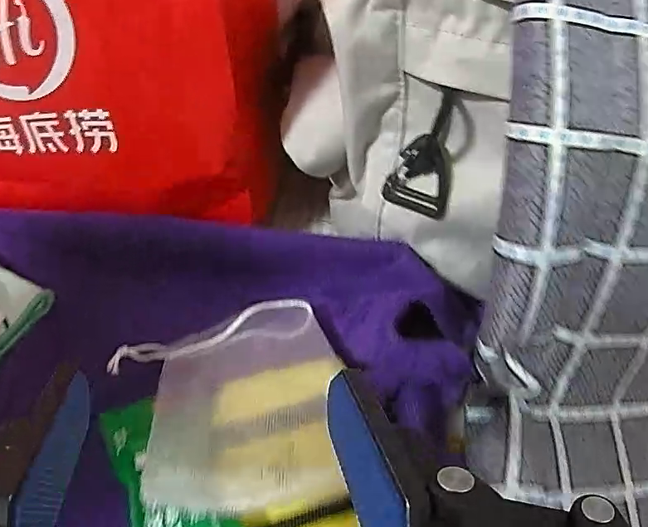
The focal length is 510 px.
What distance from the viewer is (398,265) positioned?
254mm

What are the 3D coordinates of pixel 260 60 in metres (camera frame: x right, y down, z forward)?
(-0.031, -0.108, 0.257)

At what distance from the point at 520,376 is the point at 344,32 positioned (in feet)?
0.55

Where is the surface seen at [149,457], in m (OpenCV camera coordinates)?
(-0.069, 0.081, 0.192)

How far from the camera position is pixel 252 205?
0.929ft

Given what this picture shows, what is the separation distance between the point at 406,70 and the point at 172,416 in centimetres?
18.7

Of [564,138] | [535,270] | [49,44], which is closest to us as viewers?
[564,138]

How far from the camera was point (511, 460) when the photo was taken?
0.619 ft

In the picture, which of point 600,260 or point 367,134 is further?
point 367,134

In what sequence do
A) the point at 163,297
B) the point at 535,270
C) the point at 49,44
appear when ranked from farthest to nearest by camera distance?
the point at 163,297
the point at 49,44
the point at 535,270

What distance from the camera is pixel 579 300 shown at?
0.627 feet

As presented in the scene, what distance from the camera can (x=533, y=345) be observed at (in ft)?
0.66

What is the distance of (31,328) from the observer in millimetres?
256

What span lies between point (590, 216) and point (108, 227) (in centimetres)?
24.5

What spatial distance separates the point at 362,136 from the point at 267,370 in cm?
12.3

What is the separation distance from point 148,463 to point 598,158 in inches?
8.19

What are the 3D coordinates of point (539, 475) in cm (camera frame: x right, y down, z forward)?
(9.6, 8.9, 19.2)

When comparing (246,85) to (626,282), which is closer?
(626,282)

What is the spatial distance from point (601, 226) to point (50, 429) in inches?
7.34

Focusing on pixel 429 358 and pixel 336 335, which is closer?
pixel 429 358

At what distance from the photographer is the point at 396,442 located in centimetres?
8.7

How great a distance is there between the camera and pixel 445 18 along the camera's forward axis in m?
0.20

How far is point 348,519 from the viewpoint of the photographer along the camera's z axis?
0.17 metres
